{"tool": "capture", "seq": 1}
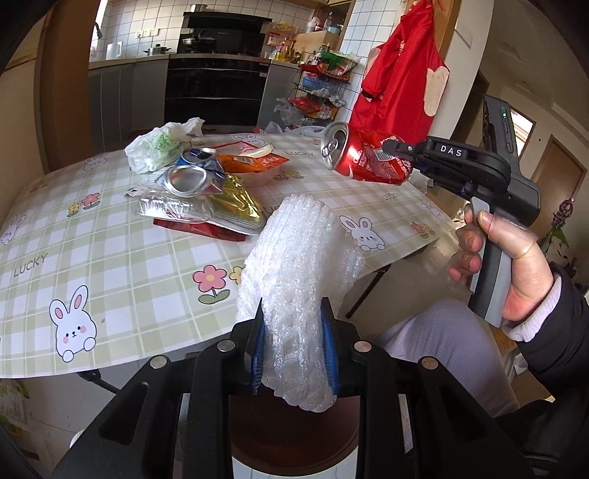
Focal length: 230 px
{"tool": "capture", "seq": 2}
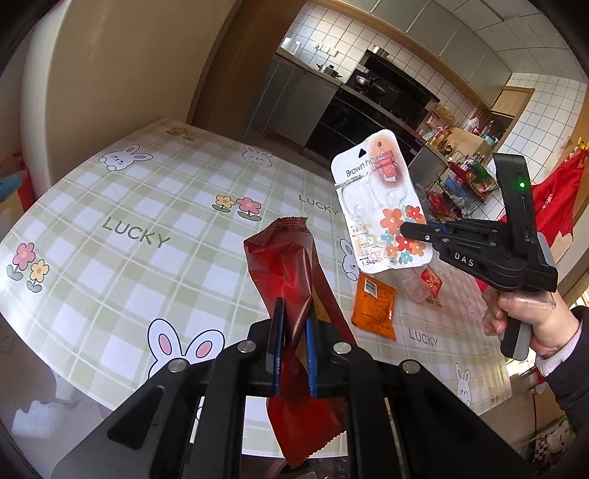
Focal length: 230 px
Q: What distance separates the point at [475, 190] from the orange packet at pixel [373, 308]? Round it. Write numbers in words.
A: Sixty-two inches
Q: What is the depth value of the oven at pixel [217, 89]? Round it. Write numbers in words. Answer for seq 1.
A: Sixty-two inches
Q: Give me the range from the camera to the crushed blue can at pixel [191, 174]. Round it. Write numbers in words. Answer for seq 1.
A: Nine inches
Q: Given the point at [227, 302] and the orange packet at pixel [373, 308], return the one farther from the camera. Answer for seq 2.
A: The orange packet at pixel [373, 308]
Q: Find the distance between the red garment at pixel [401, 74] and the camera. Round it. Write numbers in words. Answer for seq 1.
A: Twenty-seven inches
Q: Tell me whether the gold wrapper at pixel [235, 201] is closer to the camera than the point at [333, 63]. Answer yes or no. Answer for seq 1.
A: Yes
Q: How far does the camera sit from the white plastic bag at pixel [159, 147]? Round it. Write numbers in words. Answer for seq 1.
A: Twelve inches
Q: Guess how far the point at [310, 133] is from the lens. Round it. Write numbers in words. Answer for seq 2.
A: Seventy-five inches
